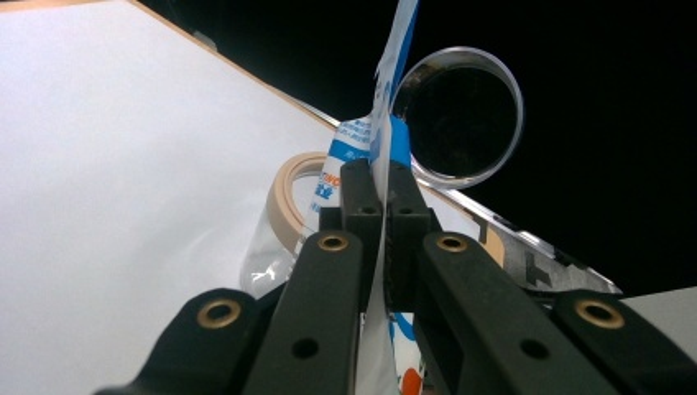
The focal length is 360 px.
- camera depth of the spot at (20, 211) (cm): 22
- the spot at (416, 120) depth (cm): 22
- the spot at (451, 137) camera depth (cm): 22
- range to the spot at (617, 191) (cm): 112
- depth at the spot at (191, 170) (cm): 29
